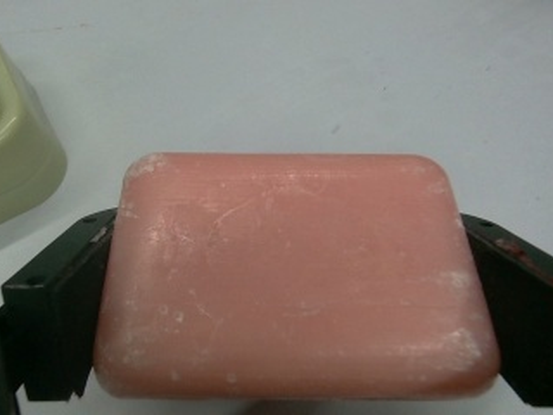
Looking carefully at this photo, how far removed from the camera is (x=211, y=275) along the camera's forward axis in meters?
0.065

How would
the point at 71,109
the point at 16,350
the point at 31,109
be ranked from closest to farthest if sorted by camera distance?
1. the point at 16,350
2. the point at 31,109
3. the point at 71,109

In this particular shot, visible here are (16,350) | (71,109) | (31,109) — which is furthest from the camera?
(71,109)

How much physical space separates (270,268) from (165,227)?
21mm

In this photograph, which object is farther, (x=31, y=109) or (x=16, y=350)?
(x=31, y=109)

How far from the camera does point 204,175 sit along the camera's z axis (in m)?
0.075

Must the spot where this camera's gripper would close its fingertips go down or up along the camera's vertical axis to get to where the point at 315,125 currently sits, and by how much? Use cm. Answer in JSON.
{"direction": "up", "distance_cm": 4.3}

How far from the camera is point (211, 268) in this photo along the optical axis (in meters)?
0.066

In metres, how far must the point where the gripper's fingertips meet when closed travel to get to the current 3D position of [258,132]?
0.066

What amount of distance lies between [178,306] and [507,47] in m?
0.216

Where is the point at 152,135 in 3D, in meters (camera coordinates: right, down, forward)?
(-0.055, -0.032, 0.161)

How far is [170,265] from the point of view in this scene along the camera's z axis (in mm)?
66

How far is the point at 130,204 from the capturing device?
72mm

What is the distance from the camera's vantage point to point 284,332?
2.45 inches

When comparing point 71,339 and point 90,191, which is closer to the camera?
point 71,339

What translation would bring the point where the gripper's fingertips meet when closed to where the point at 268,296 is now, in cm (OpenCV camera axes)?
(-0.2, 0.9, -4.8)

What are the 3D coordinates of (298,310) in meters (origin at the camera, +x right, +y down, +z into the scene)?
(0.004, 0.017, 0.064)

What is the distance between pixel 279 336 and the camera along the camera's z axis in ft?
0.203

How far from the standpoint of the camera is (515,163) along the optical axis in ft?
0.535

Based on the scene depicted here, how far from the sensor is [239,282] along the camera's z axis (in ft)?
0.214

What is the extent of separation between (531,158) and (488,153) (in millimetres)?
17

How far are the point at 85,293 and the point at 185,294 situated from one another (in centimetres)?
1.9

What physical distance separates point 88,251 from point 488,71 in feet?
0.654

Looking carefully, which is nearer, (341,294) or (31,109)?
(341,294)

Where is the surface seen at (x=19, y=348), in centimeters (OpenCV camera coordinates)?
(-4.3, 2.4, 5.9)

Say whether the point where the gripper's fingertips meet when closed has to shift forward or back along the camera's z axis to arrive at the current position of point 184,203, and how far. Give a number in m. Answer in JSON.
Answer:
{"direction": "back", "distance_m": 0.042}

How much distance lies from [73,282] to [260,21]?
0.186 meters
